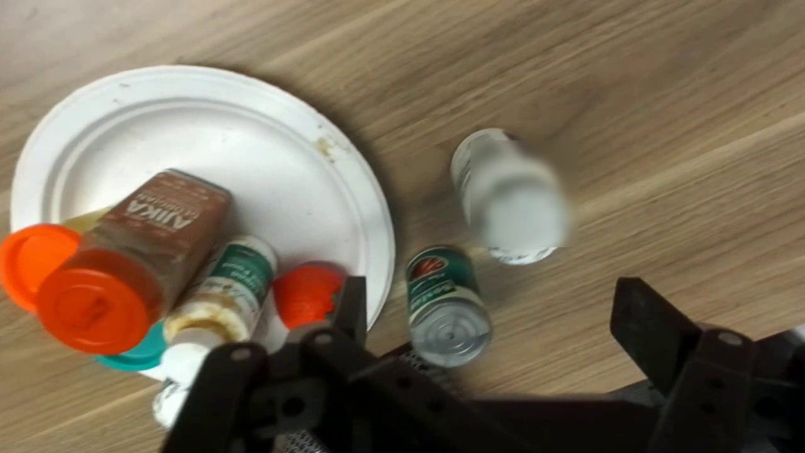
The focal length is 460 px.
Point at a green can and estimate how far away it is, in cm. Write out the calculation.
Position in the image: (440, 283)
Edges: (425, 250), (461, 366)
Size in the image = √((461 - 425)² + (366 - 250)²) = 121 px
Real size ≈ 7.6 cm
Depth = focal length · real size / size in the image = 460 · 7.6 / 121 = 28.9 cm
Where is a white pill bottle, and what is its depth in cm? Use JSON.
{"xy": [516, 207], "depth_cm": 20.0}
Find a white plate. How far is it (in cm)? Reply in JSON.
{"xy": [295, 201], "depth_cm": 28.3}
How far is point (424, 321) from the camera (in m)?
0.253
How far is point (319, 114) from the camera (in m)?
0.242
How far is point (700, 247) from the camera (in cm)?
31.3
